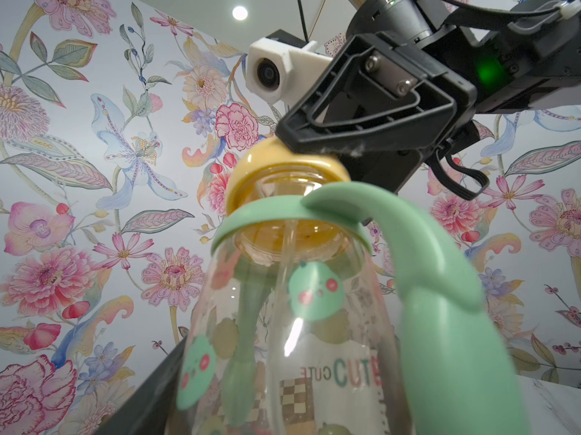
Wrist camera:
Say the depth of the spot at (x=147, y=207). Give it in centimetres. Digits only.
57.7
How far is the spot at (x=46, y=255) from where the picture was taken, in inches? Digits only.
17.6
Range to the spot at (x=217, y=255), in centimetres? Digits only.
8.8
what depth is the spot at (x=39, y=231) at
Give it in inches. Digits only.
17.5
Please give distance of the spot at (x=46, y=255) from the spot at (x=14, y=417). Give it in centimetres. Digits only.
23.9
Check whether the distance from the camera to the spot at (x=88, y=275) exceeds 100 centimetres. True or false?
False.
